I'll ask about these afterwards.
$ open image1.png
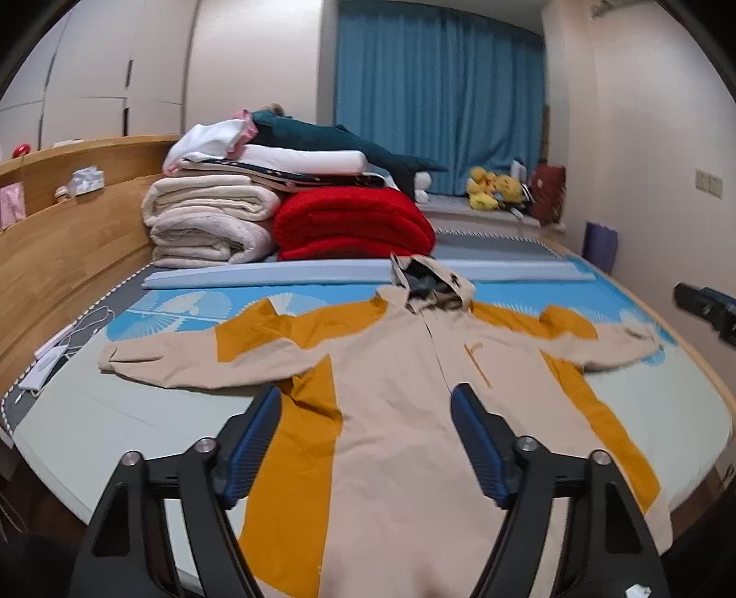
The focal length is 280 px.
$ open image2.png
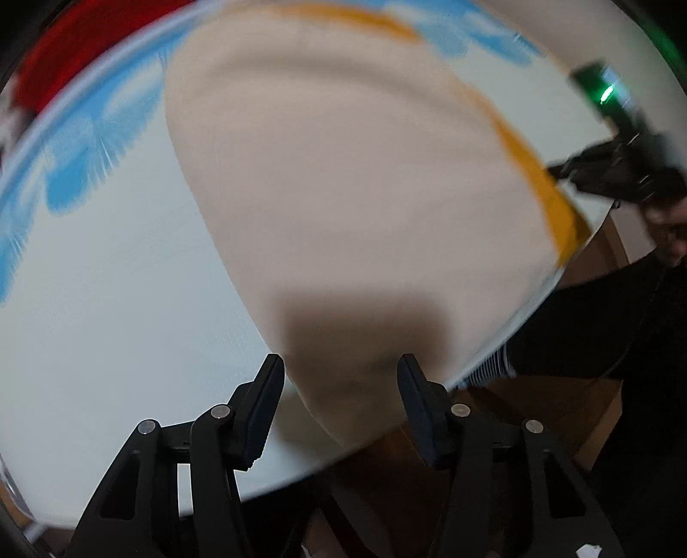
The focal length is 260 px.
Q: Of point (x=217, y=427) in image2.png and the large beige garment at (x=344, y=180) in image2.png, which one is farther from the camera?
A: The large beige garment at (x=344, y=180) in image2.png
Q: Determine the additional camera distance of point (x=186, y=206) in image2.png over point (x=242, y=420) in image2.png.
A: 0.085 m
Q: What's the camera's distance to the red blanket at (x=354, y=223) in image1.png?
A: 0.913 m
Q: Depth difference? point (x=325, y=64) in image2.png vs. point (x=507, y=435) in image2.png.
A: 0.099 m
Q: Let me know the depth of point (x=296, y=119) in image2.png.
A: 0.161 m
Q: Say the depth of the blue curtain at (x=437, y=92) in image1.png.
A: 1.552 m
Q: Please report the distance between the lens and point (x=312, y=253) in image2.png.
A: 0.169 m
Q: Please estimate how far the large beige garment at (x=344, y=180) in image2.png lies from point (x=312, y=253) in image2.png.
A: 0.054 m
